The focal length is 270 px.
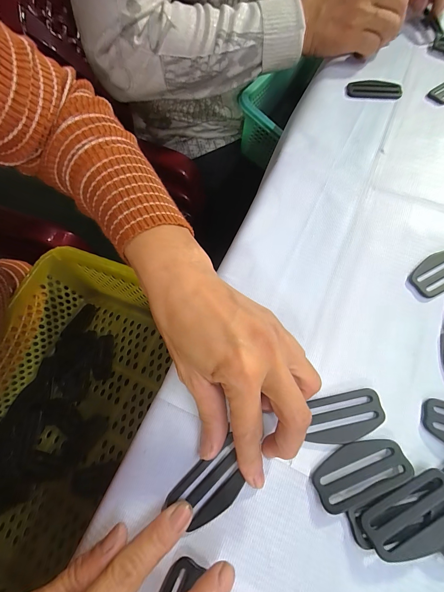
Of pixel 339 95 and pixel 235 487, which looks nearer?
pixel 235 487

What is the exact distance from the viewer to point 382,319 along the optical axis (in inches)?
8.24

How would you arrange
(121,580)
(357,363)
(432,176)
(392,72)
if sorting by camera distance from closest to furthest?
(121,580), (357,363), (432,176), (392,72)

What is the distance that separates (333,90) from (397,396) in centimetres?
35.5

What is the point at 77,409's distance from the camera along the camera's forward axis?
0.34 metres

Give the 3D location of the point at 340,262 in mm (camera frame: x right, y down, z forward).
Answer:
(102, -29, 231)

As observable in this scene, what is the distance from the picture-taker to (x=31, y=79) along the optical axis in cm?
18.7

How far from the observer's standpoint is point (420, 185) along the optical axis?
0.26 m

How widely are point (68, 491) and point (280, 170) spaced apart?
0.42 meters

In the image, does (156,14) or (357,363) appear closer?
(357,363)

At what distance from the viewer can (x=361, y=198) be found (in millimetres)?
258

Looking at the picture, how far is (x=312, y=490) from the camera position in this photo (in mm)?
167

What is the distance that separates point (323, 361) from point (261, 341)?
0.08 metres

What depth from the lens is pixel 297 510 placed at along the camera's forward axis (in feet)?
0.54

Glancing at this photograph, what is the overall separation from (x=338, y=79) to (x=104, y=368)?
48.0cm

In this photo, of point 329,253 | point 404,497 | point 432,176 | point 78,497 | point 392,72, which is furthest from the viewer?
point 392,72

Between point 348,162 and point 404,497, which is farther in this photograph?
point 348,162

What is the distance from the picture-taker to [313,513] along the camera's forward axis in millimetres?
162

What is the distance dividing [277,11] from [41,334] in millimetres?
508

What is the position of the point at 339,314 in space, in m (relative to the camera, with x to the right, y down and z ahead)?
(0.093, 0.015, 0.213)

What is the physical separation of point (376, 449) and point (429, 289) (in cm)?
13.1

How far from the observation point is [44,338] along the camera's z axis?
364mm

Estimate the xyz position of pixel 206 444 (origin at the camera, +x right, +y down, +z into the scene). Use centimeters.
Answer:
(-1.0, 9.2, 16.7)
